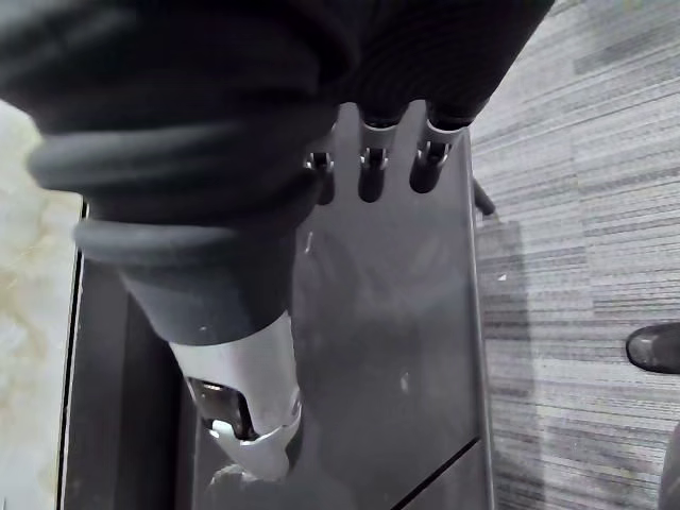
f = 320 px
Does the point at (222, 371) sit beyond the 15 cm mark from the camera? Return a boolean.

False

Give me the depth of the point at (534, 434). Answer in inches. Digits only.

21.0

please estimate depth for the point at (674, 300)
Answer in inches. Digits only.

17.5

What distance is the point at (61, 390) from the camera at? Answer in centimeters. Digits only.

8.8

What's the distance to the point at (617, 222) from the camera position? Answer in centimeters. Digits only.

49.3

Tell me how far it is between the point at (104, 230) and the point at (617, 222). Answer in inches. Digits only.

25.8

